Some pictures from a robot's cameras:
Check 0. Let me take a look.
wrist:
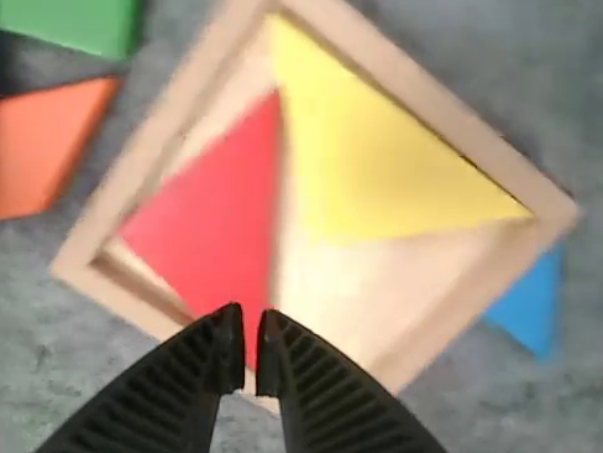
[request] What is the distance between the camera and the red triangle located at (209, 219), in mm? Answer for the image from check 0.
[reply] The range from the camera to the red triangle located at (209, 219) is 181 mm.
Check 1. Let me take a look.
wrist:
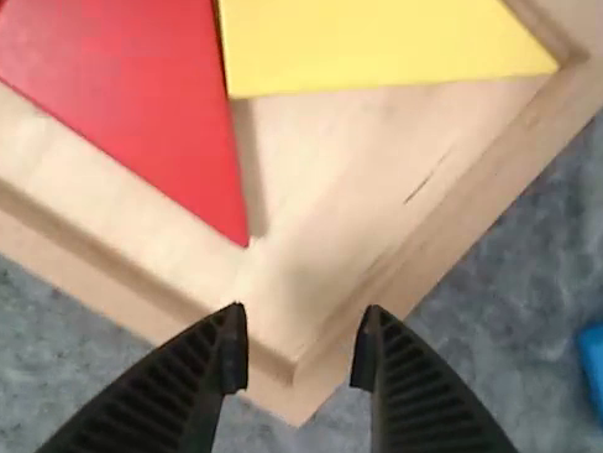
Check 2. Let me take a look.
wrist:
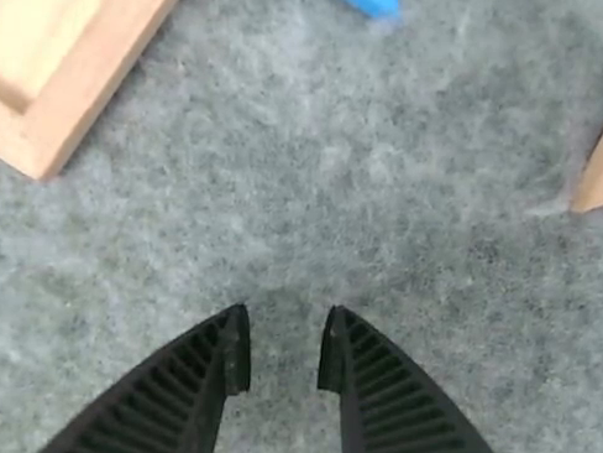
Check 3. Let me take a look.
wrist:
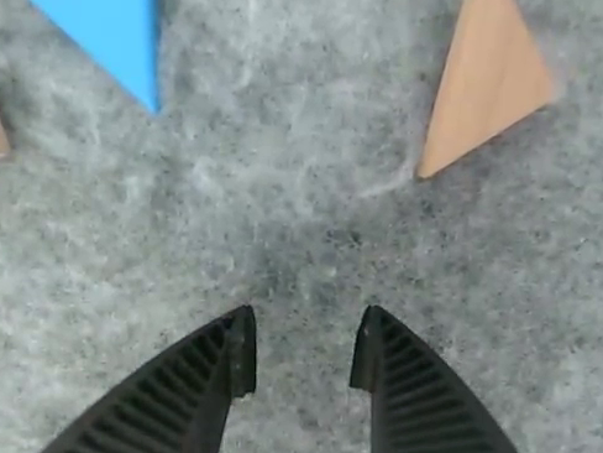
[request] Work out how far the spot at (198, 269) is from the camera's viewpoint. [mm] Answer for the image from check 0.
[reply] Along the camera's viewing axis, the spot at (198, 269) is 188 mm out.
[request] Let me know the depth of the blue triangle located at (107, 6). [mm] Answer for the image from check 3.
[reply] The distance from the camera to the blue triangle located at (107, 6) is 115 mm.
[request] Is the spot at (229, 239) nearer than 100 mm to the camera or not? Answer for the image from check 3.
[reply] no
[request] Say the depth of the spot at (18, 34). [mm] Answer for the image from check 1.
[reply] The image puts the spot at (18, 34) at a depth of 120 mm.
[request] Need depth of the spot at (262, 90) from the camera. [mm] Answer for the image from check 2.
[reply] The camera sees the spot at (262, 90) at a depth of 132 mm.
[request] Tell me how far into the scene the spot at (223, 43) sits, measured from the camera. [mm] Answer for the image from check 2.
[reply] Measured from the camera, the spot at (223, 43) is 129 mm away.
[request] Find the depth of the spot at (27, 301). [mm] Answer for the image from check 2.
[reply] From where the picture was taken, the spot at (27, 301) is about 125 mm away.
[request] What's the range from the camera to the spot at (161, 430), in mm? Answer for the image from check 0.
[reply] The image puts the spot at (161, 430) at a depth of 87 mm.
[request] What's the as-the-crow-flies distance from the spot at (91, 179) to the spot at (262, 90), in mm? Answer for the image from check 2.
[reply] A string stretched from the spot at (91, 179) to the spot at (262, 90) would measure 44 mm.
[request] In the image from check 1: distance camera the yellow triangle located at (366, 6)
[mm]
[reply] The depth of the yellow triangle located at (366, 6) is 125 mm.
